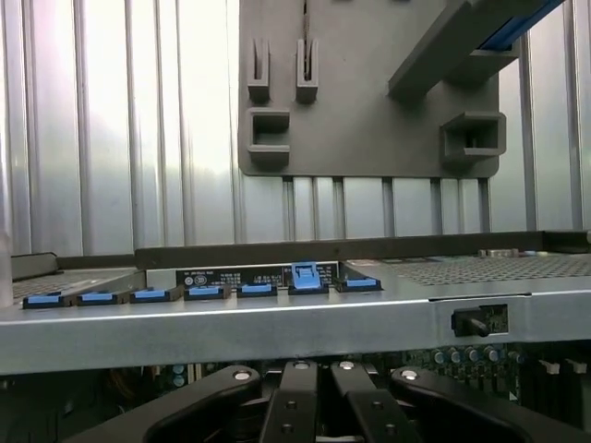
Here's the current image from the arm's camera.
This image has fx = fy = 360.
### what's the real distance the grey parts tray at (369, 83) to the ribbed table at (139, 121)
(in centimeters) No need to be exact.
Approximately 18 centimetres

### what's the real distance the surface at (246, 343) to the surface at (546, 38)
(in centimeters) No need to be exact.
Approximately 35 centimetres

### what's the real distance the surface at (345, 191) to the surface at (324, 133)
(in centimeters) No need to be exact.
Approximately 5 centimetres

